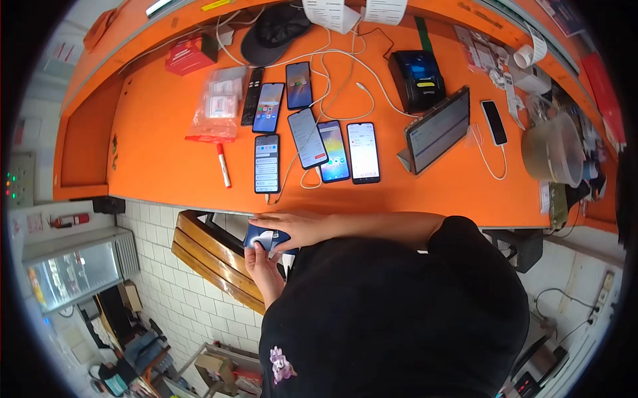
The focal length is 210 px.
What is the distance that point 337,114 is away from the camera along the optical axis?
1.716ft

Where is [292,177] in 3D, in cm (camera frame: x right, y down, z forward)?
(-7.6, -5.6, 53.8)

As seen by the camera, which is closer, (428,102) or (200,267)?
(428,102)

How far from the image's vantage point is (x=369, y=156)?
1.708ft

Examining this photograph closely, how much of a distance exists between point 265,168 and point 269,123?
5.14 inches

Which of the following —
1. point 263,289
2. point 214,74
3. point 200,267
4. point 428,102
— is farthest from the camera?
point 200,267

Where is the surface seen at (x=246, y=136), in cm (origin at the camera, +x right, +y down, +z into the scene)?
(-21.3, -17.9, 54.2)

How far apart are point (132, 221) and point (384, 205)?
7.103 feet

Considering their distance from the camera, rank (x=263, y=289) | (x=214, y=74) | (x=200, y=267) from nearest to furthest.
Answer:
(x=263, y=289)
(x=214, y=74)
(x=200, y=267)

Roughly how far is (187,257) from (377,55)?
51.16 inches

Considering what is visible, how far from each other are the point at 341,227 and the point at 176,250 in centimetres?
109.5

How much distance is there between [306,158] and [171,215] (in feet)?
4.893

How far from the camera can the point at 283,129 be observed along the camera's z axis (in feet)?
1.764

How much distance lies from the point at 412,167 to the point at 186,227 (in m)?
1.095

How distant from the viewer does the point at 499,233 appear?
3.441ft

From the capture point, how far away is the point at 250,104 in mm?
531

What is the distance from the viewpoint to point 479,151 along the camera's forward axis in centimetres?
48.5

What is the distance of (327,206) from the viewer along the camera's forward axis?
0.532 m

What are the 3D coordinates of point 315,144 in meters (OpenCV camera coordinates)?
(-0.014, -0.141, 0.519)

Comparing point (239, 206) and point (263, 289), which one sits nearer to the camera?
point (263, 289)

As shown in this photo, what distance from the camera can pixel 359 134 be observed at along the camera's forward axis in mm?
519

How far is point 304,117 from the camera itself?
0.521 m

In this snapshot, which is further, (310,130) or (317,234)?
(310,130)
